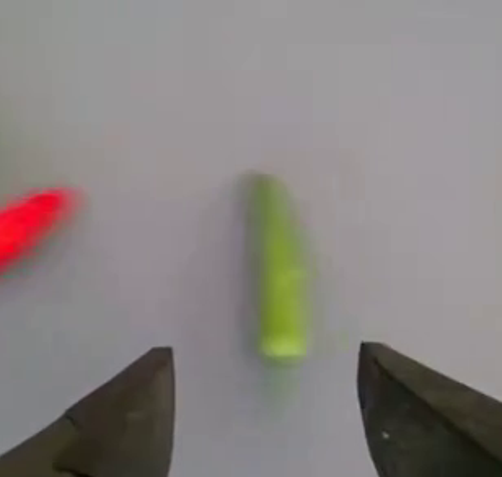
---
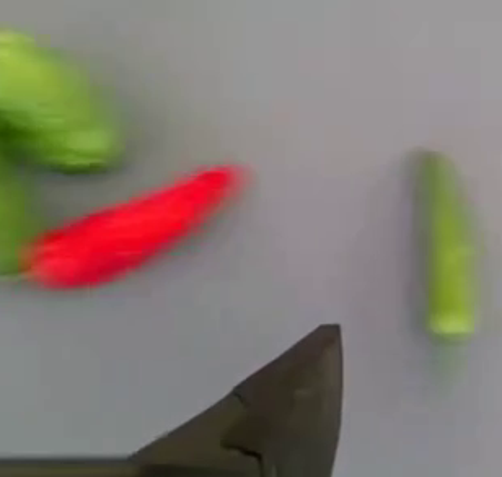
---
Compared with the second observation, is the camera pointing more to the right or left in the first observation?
right
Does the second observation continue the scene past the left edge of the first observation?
yes
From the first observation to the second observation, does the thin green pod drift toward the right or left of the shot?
right
